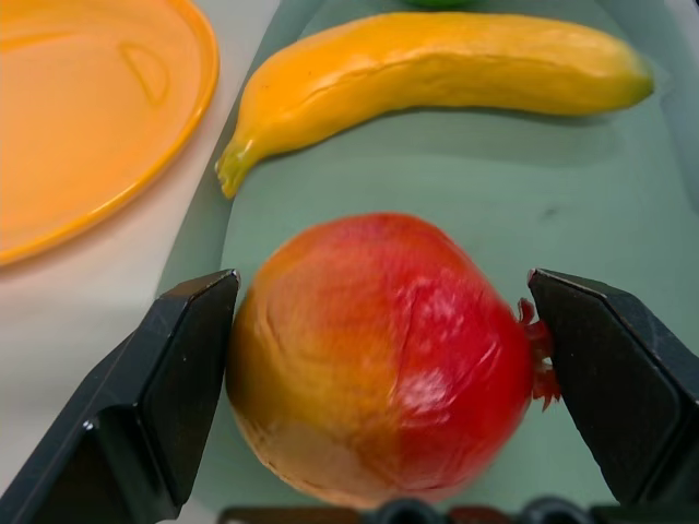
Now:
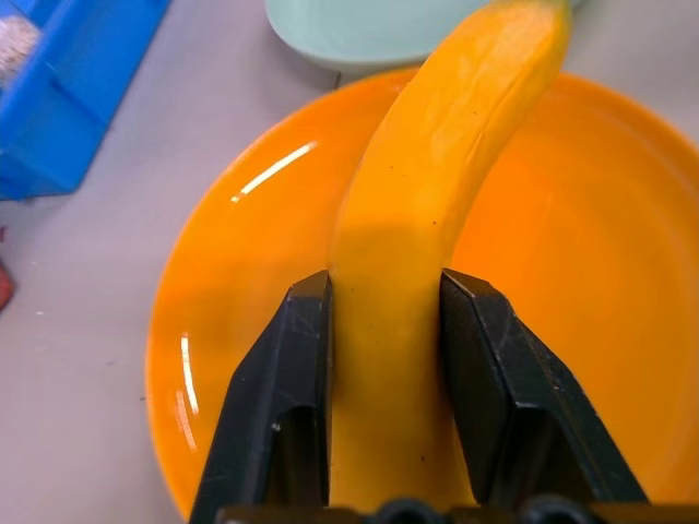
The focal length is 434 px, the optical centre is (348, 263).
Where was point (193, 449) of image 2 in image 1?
out of view
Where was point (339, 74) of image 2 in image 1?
out of view
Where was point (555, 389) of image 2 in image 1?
on the gripper
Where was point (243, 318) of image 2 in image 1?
out of view
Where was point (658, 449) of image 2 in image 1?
[136, 184]
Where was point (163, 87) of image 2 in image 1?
out of view
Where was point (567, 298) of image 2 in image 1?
[124, 113]
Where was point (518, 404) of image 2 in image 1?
on the gripper
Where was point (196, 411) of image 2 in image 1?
out of view
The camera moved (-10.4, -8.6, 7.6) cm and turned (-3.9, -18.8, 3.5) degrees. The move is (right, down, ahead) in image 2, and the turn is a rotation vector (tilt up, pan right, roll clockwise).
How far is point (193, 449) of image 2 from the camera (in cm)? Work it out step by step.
Match in image 1: out of view, so can't triangulate
Depth ≈ 14.6 cm
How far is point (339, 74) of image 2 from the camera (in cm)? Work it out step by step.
Match in image 1: out of view, so can't triangulate
Depth ≈ 22.5 cm
